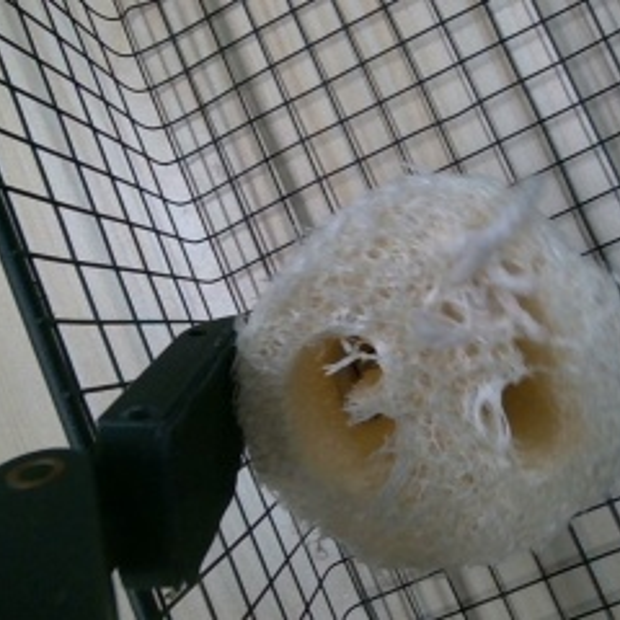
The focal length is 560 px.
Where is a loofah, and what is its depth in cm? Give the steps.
Location: (440, 381)
Edge pixels: (306, 240), (567, 519)
Span in pixels = sqrt((567 - 306)^2 + (519 - 240)^2) = 382 px
Actual span: about 4.9 cm
Distance from the camera = focal length * actual span / span in pixels = 560 * 4.9 / 382 = 7.2 cm
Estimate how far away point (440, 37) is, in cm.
16.3
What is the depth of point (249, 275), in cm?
17.2
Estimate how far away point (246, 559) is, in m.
0.17
